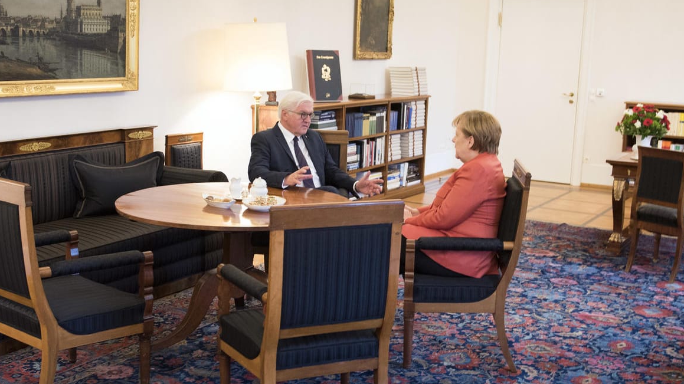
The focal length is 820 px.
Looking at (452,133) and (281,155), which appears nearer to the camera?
(281,155)

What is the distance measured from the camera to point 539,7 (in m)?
9.93

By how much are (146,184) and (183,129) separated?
3.25ft

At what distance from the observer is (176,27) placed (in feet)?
19.5

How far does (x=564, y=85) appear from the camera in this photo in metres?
9.92

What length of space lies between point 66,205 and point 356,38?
386 centimetres

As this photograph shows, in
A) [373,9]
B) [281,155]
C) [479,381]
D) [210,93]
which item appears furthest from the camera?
[373,9]

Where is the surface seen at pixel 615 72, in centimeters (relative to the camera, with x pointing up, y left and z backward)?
(139, -320, -960)

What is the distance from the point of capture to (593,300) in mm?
5343

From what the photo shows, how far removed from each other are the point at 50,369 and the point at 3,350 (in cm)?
94

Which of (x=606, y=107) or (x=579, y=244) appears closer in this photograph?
(x=579, y=244)

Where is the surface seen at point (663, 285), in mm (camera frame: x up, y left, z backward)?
(-655, -2244, -5738)

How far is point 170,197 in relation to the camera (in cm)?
430

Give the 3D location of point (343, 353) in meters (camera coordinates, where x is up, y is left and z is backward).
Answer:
(-0.61, 0.00, -3.14)

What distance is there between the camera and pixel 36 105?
16.7ft

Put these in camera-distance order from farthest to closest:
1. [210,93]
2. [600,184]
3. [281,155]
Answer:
[600,184] → [210,93] → [281,155]

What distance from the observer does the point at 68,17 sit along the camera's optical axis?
5.17 metres

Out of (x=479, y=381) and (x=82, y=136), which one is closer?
(x=479, y=381)

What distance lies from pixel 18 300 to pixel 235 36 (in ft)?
9.64

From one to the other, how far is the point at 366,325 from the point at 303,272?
1.22 feet

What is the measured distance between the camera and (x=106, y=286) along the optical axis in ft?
12.6

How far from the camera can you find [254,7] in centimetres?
665

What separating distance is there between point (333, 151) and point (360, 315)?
2681 mm
